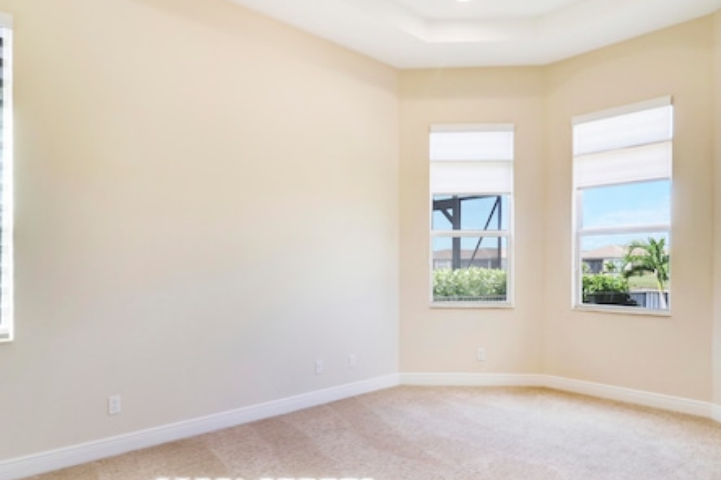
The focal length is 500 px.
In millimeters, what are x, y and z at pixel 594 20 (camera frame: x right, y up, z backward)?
(1891, 1756, -4151)

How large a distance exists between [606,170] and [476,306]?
1723 mm

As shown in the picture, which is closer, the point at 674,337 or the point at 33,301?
the point at 33,301

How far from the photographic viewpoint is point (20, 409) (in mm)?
2779

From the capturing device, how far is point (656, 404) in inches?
162

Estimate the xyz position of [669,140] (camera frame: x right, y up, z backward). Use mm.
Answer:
(2578, 816, -4210)

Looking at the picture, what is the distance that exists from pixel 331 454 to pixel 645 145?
12.0ft

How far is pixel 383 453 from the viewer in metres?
3.14

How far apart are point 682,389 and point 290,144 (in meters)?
3.81

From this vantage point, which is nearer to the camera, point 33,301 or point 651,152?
point 33,301

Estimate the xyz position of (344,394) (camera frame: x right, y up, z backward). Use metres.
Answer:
(-0.15, -1.41, -4.43)

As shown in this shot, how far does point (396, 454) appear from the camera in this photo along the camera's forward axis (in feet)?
10.2

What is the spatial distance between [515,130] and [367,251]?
1880mm

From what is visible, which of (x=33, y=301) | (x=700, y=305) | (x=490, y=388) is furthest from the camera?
(x=490, y=388)

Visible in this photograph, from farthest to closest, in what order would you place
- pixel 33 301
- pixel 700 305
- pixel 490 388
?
pixel 490 388 > pixel 700 305 > pixel 33 301

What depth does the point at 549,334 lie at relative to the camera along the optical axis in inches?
191

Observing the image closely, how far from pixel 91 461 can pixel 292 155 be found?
2630mm

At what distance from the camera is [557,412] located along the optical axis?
13.1ft

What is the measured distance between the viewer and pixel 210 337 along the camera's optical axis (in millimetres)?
3605

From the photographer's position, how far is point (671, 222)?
415cm

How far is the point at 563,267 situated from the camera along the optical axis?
187 inches

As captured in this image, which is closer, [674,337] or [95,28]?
[95,28]

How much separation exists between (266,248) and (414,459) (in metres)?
1.95
